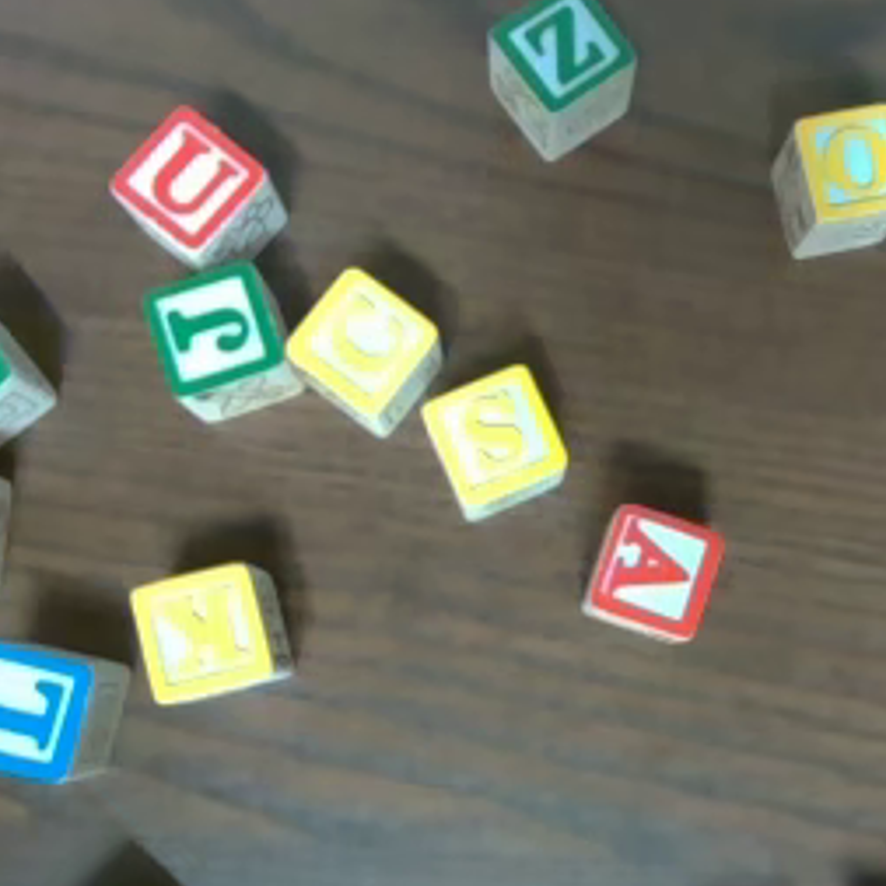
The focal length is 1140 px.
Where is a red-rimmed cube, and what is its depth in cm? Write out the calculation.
Location: (190, 187)
Opposite edges: (157, 241), (244, 154)
Size in the image = sqrt((244 - 157)^2 + (241 - 154)^2) = 123 px
True size ≈ 3.2 cm
Depth = focal length * true size / size in the image = 1140 * 3.2 / 123 = 29.7 cm
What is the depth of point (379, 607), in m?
0.32
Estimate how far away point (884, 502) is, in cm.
33.4
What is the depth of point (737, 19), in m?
0.34
